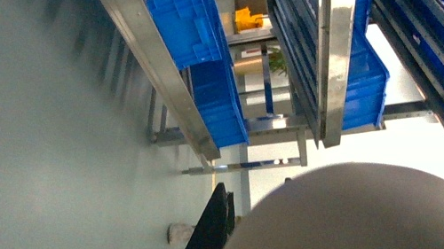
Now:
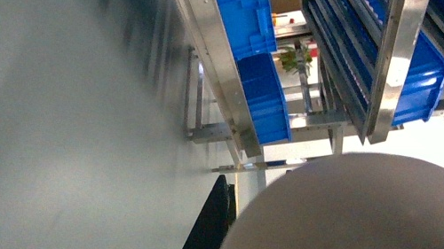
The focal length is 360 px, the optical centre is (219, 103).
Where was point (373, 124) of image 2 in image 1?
[324, 129]
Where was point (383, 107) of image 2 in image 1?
[330, 113]
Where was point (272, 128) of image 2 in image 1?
[227, 133]
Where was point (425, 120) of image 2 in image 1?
[376, 124]
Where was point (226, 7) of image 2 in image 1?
[165, 18]
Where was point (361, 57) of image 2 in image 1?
[311, 63]
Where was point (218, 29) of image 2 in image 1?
[155, 39]
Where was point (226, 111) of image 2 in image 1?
[178, 116]
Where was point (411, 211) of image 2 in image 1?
on the gripper
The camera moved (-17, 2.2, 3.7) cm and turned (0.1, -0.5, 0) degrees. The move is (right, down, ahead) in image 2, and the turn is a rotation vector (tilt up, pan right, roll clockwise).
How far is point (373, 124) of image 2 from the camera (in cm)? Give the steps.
Same point in image 1: (324, 129)
Lens distortion: small
With the camera's turn undone = (324, 129) rotated by (-0.1, 0.5, 0) degrees = (327, 130)
Shift in x = 327 - 373 = -46 px
Pixels from centre = 327 - 219 = 108 px
Depth = (focal length * move right - pixels from centre * move ahead) / shift = (360 * (-17) - 108 * 3.7) / (-46) = (-6120 - 399.6) / (-46) = -6519.6 / (-46) = 141.7 cm
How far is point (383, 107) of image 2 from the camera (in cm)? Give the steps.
Same point in image 1: (330, 113)
Lens distortion: small
With the camera's turn undone = (330, 113) rotated by (-0.1, 0.5, 0) degrees = (333, 114)
Shift in x = 333 - 383 = -50 px
Pixels from centre = 333 - 219 = 114 px
Depth = (focal length * move right - pixels from centre * move ahead) / shift = (360 * (-17) - 114 * 3.7) / (-50) = (-6120 - 421.8) / (-50) = -6541.8 / (-50) = 130.8 cm
